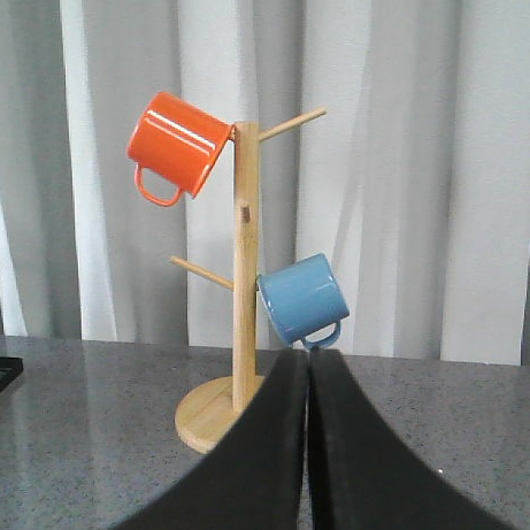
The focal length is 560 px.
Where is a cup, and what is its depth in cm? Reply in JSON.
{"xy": [177, 140], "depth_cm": 45.6}
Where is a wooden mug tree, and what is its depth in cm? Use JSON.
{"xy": [213, 405], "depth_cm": 56.9}
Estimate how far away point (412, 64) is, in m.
0.60
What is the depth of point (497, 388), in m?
0.64
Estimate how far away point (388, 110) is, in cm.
61.0
